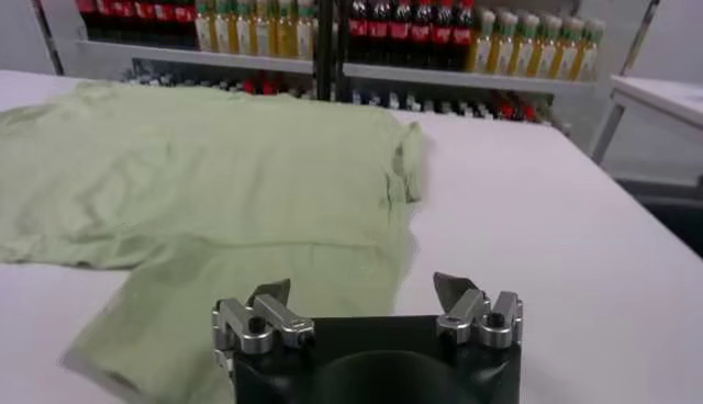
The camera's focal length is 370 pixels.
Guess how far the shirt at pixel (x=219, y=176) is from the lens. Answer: It's 40.2 centimeters away.
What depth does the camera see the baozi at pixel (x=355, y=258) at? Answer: I'd need a view that shows the baozi, and this one doesn't.
